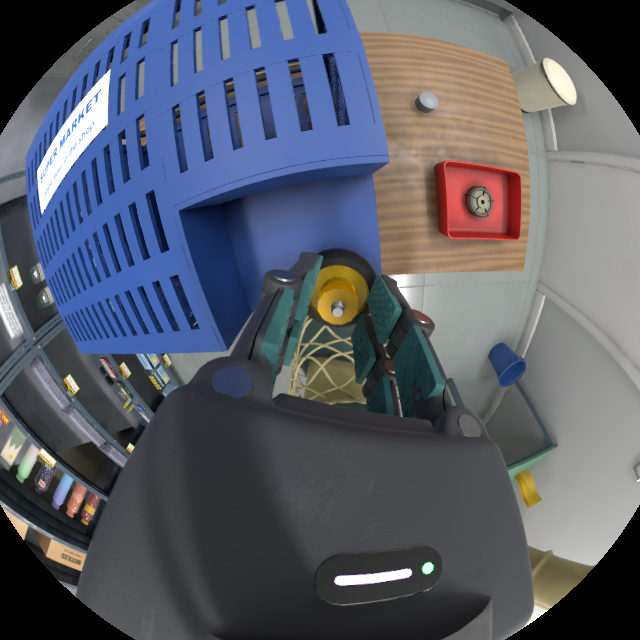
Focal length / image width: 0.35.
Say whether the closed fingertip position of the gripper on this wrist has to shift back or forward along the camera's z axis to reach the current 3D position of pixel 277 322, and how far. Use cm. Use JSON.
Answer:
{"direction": "back", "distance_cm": 6.8}

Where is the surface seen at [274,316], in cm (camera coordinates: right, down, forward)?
(-1.3, -0.1, 6.3)

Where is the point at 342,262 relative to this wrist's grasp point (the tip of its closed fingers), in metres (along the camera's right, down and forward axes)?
(0.004, -0.032, 0.009)

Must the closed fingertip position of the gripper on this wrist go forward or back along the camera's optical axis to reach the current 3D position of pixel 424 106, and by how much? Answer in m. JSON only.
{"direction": "forward", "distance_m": 0.078}

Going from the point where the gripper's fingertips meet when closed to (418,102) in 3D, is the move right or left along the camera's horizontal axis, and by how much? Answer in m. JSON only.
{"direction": "right", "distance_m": 0.147}

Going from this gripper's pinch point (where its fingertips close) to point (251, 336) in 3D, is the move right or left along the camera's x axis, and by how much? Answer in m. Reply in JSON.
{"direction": "left", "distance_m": 0.029}

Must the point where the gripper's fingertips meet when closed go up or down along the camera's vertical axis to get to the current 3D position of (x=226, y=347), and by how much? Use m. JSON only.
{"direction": "down", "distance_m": 0.023}

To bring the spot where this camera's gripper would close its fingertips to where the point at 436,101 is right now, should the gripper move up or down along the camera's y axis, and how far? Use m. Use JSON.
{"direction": "up", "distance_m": 0.342}

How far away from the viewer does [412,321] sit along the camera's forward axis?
86mm

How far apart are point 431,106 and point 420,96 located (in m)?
0.02

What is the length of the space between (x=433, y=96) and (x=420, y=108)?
3.4cm

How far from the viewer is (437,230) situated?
337 mm

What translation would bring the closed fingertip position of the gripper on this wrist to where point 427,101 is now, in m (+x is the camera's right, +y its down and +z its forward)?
(0.158, -0.338, 0.069)

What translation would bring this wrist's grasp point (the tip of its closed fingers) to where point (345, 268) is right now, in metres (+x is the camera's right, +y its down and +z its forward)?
(0.006, -0.029, 0.014)

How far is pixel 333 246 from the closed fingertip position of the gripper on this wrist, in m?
0.06

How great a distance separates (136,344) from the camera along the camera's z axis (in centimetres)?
15.3

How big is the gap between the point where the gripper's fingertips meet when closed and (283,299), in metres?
0.06

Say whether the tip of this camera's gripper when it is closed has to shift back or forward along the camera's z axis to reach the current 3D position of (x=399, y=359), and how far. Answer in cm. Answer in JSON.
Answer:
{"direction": "back", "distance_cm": 4.3}

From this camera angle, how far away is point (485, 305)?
1.08 metres

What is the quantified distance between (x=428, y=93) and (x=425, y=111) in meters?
0.04
